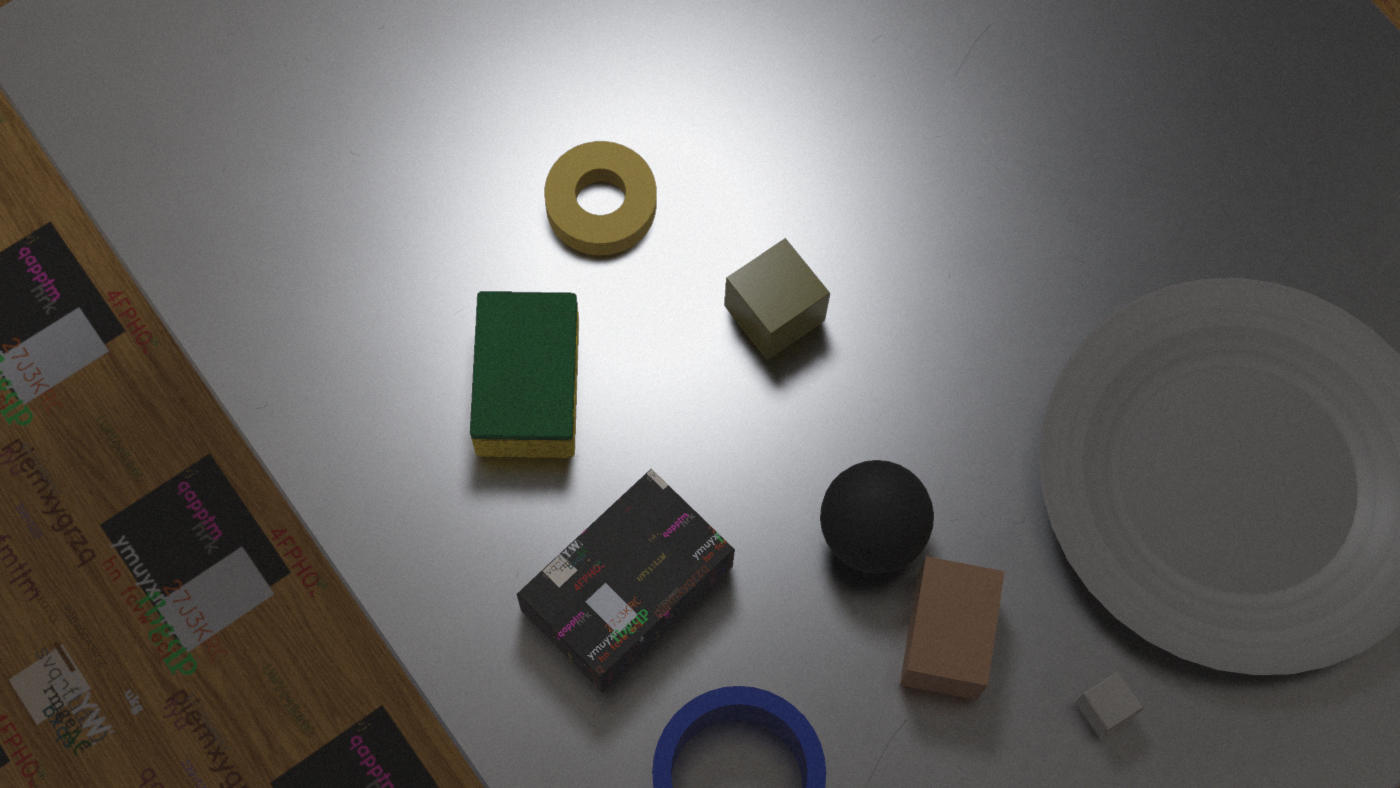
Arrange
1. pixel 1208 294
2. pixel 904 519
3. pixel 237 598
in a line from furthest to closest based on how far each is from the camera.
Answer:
pixel 237 598
pixel 1208 294
pixel 904 519

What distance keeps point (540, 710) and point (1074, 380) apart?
1.243ft

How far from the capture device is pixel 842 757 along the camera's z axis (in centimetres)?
119.2

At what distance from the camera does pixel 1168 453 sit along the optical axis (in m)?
1.254

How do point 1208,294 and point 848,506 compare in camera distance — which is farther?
point 1208,294

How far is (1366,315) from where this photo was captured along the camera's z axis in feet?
4.238

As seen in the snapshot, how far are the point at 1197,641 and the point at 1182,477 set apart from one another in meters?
0.106

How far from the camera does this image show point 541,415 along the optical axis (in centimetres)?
121.7

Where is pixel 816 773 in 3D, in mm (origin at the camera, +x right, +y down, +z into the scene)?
(65, 211, 1141)

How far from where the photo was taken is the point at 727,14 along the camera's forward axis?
1357 mm

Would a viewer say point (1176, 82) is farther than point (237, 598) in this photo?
No

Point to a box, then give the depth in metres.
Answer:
[626, 579], 1.184 metres

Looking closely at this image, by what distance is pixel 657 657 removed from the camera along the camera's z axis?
1.210 meters

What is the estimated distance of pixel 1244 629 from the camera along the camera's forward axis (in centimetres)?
120.9

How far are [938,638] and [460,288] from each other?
371 mm

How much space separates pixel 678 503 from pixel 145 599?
2.888 feet

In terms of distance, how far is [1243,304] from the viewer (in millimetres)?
1274

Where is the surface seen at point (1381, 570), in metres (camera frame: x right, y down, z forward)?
(0.406, 0.105, 1.222)

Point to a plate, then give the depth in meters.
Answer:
(1232,475), 1.250 meters
